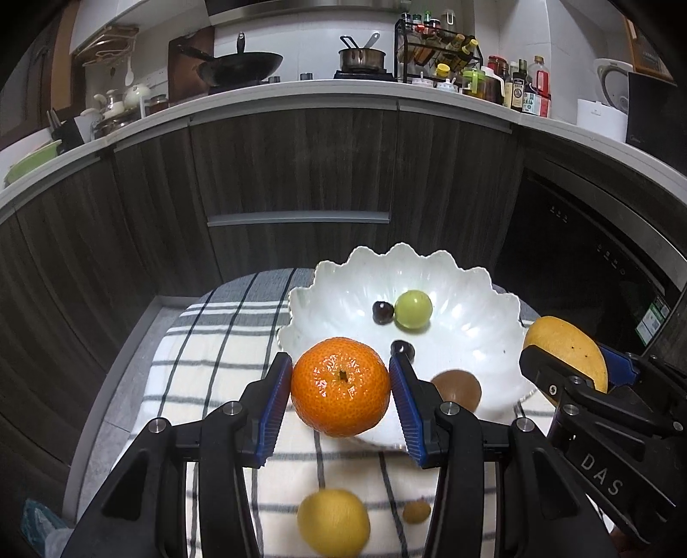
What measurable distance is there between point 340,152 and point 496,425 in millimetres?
716

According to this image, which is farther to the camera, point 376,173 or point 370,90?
point 376,173

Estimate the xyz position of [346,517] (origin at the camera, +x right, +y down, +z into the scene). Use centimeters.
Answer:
(0.5, 15.7, 13.4)

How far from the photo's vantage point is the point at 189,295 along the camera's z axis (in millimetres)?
984

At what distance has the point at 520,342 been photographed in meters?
0.251

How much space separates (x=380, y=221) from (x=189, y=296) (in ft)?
2.695

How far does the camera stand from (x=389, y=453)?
217 millimetres

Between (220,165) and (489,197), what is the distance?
0.826 m

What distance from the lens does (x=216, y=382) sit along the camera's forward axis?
0.271 metres

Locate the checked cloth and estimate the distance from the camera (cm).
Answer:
(214, 368), 28.6 cm

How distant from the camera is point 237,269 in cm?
89.6

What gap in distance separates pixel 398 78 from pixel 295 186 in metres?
0.728

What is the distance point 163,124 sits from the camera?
0.540 meters

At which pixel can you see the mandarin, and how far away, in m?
[341, 385], 0.098 m

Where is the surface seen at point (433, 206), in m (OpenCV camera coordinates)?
(0.280, -0.259, 0.735)

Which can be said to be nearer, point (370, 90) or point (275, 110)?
point (370, 90)

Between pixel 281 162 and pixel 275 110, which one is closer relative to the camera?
pixel 275 110

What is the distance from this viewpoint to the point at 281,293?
0.398m

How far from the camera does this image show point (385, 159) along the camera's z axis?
653 mm

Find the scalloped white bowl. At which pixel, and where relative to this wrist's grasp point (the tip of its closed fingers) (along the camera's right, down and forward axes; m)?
[467, 300], offset (0.174, -0.023, 0.201)
